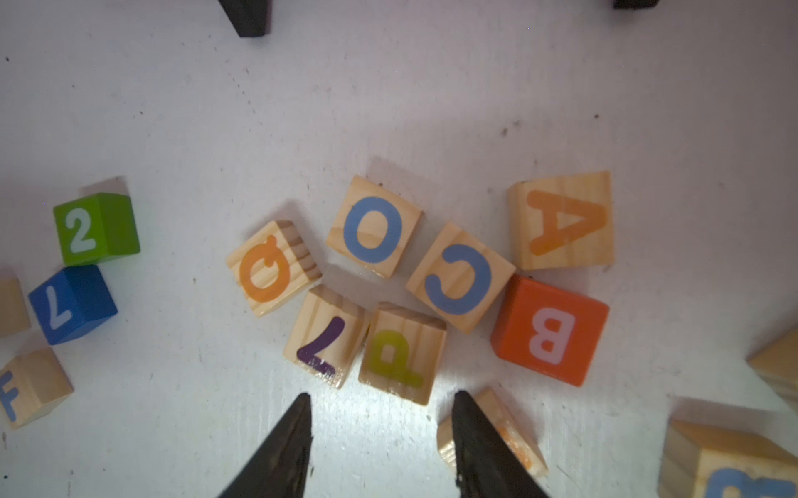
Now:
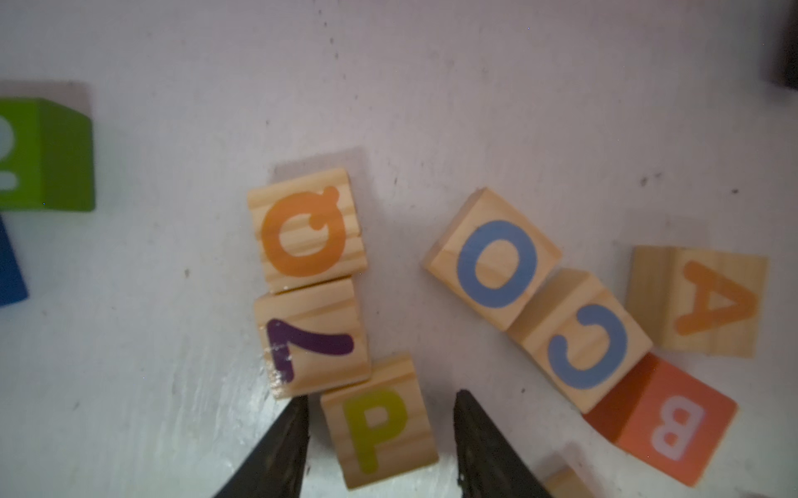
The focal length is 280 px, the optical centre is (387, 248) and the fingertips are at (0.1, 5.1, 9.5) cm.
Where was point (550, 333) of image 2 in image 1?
[424, 274]
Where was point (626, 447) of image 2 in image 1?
[510, 359]
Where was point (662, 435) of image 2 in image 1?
[538, 343]
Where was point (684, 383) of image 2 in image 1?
[549, 296]
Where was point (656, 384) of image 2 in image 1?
[522, 300]
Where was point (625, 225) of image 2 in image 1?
[494, 173]
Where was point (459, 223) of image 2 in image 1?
[343, 205]
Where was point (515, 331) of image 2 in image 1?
[401, 279]
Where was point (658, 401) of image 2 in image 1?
[527, 314]
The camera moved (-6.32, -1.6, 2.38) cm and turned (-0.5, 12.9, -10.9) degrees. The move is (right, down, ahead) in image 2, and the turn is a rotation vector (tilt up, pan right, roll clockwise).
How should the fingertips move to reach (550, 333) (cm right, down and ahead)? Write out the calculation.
Same point in image 1: (424, 274)
Lens distortion: small
Without the rotation = (424, 274) rotated by (0.5, -12.9, 10.9) degrees = (356, 272)
Disparity in x = 356 − 550 = -194 px
Pixels from centre = 356 − 387 = -31 px
Depth = (focal length × move right − pixels from centre × move ahead) / disparity = (280 × (-6.32) − (-31) × 2.38) / (-194) = (-1769.6 − (-73.78)) / (-194) = -1695.82 / (-194) = 8.7 cm
Right of the camera ≈ 5.1 cm
Down from the camera ≈ 2.5 cm
From the fingertips = (right, down, depth) − fingertips = (5.1, 2.5, 8.7) − (0.1, 5.1, 9.5) = (5.0, -2.6, -0.8) cm
Between the fingers? no
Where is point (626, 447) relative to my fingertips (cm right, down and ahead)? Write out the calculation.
Same point in image 1: (510, 359)
Lens distortion: small
Without the rotation = (510, 359) rotated by (0.5, -12.9, 10.9) degrees = (420, 364)
Disparity in x = 420 − 626 = -206 px
Pixels from centre = 420 − 387 = 33 px
Depth = (focal length × move right − pixels from centre × move ahead) / disparity = (280 × (-6.32) − 33 × 2.38) / (-206) = (-1769.6 − 78.54) / (-206) = -1848.14 / (-206) = 9.0 cm
Right of the camera ≈ 7.7 cm
Down from the camera ≈ 6.0 cm
From the fingertips = (right, down, depth) − fingertips = (7.7, 6.0, 9.0) − (0.1, 5.1, 9.5) = (7.6, 0.9, -0.5) cm
Between the fingers? no
